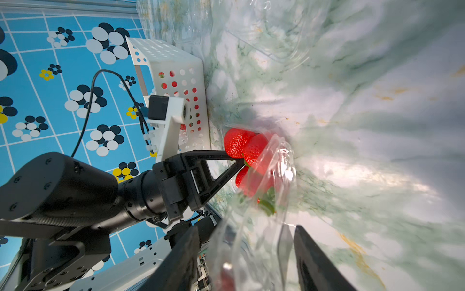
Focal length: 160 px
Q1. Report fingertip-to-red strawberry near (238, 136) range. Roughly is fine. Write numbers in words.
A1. Eleven centimetres.

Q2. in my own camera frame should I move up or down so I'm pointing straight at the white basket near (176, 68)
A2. Up.

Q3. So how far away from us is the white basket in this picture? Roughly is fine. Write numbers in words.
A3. Twenty-four centimetres.

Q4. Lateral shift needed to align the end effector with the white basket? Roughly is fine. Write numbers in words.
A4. Left ten centimetres.

